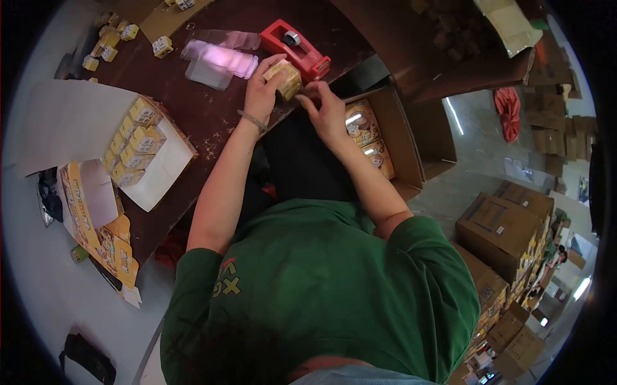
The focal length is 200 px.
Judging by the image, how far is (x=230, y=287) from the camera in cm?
19.8

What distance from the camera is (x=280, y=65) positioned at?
0.973 ft

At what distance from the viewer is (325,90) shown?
324 mm

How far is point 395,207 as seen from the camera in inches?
15.09

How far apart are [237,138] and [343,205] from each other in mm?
270

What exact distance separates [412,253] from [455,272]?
0.231 ft

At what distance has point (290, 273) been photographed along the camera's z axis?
0.715 ft

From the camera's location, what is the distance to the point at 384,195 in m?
0.378

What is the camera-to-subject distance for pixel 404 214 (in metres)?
0.392

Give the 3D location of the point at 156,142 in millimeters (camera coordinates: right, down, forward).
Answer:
(-331, -103, 346)

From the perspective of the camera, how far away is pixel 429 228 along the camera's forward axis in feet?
0.923

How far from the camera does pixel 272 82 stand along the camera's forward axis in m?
0.287

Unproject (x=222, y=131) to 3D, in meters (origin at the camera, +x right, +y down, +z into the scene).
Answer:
(-0.177, -0.124, 0.392)

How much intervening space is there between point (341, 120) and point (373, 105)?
1.673 ft

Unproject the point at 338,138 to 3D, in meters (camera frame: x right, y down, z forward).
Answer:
(0.067, -0.094, 0.363)

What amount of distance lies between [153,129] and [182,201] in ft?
0.645
